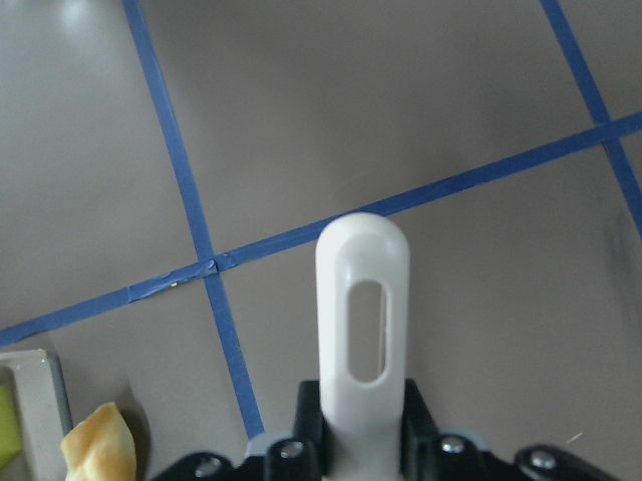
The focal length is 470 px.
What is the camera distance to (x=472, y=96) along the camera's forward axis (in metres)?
0.275

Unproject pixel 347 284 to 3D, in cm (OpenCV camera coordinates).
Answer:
(0.7, 1.2, 12.8)

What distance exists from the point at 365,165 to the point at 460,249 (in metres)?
0.073

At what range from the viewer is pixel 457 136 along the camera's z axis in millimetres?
272

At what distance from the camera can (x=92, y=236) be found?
280 mm

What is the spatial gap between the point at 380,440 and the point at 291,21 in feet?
0.820

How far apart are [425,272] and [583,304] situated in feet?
0.287

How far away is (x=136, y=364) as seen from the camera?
26.9cm

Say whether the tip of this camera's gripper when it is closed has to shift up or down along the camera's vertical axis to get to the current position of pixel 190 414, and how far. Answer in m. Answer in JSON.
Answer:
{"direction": "down", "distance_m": 0.040}

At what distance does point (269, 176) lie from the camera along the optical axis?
0.909 ft

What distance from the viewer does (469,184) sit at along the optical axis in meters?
0.269

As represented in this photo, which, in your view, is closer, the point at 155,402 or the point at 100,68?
the point at 155,402

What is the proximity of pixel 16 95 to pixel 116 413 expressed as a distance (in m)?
0.208

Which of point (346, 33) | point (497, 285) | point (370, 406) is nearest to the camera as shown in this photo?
point (370, 406)

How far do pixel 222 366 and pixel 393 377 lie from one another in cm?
15.7

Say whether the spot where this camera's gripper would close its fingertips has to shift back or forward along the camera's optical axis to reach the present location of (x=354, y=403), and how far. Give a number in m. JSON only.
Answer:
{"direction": "back", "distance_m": 0.028}

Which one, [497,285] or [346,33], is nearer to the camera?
[497,285]

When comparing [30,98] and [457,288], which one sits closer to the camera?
[457,288]

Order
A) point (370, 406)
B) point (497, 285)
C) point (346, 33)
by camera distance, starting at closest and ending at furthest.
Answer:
1. point (370, 406)
2. point (497, 285)
3. point (346, 33)

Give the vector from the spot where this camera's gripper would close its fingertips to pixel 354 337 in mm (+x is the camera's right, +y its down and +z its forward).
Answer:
(6, -4, 103)

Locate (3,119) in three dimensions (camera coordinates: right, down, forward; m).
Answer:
(-0.202, -0.078, 0.293)

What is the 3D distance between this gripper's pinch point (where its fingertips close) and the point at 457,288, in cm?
12.4

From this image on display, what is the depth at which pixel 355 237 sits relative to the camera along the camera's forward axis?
0.422 ft

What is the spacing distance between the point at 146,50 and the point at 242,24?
0.062 metres

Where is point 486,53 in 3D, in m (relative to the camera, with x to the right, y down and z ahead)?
(0.098, -0.113, 0.277)

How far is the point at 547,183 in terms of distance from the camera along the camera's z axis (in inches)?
10.46

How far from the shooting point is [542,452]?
4.20 inches
